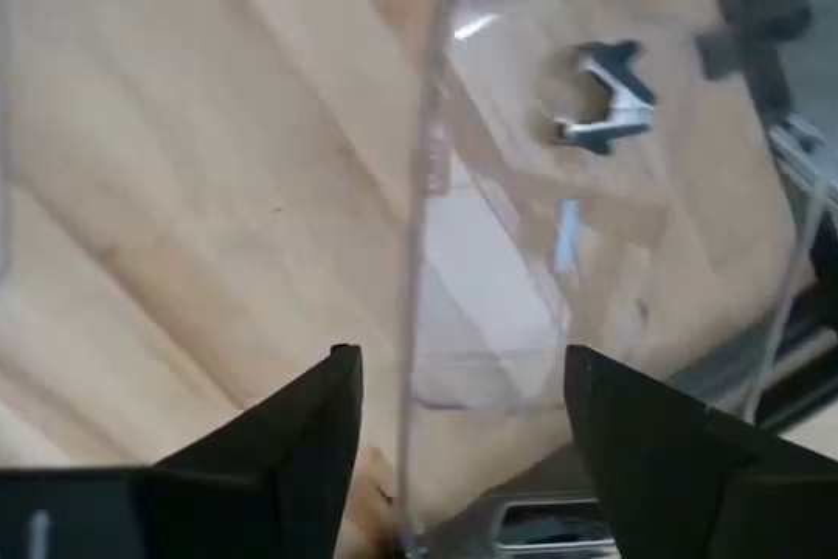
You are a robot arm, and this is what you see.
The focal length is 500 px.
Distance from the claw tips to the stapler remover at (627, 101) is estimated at twenty centimetres.
